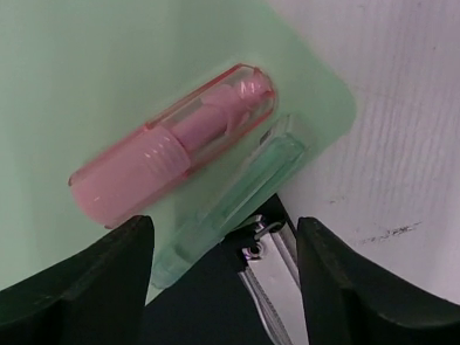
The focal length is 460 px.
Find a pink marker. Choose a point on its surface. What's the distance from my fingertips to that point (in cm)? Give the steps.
Where the fingertips would meet: pixel (223, 229), depth ≈ 14.9 cm
Pink marker: pixel (146, 164), depth ≈ 16.4 cm
Ahead = object depth - fingertip depth = 16.4 - 14.9 = 1.5 cm
Right of the fingertips ≈ -2.8 cm
Down from the fingertips ≈ -2.2 cm
Total distance = √(ahead² + right² + down²) = √(1.5² + (-2.8)² + (-2.2)²) = 3.9 cm
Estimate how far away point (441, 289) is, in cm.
19.2
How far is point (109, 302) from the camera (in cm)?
10.5
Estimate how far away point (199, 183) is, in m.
0.180
